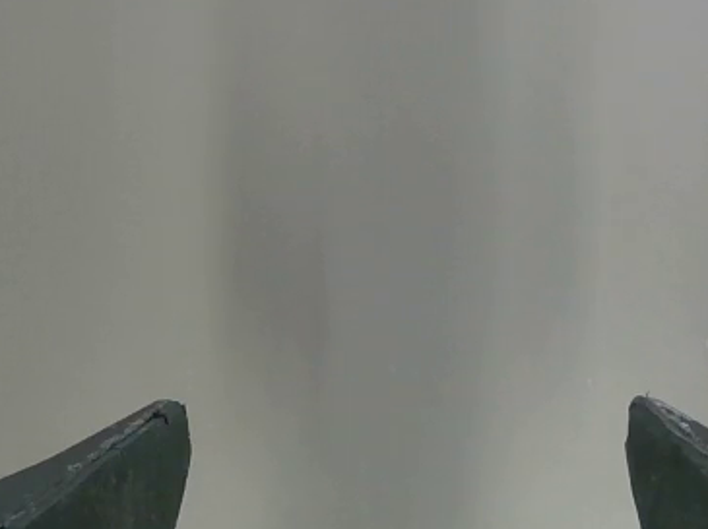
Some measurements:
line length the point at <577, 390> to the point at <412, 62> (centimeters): 16
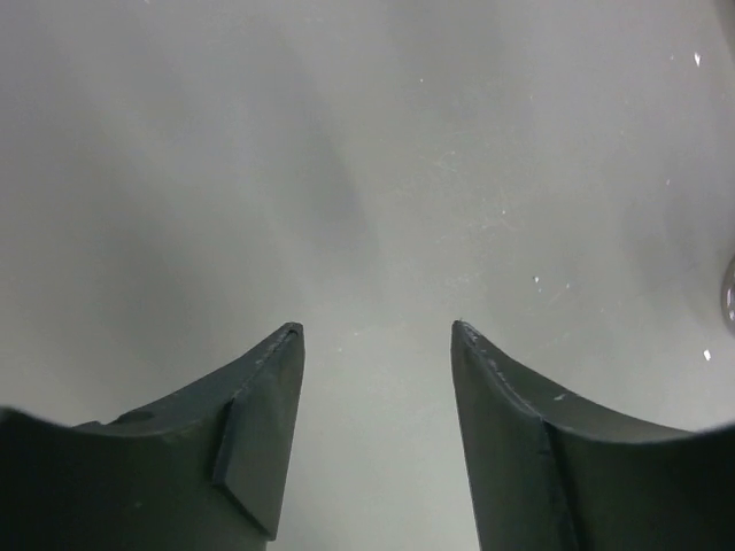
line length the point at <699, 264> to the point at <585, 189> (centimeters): 10
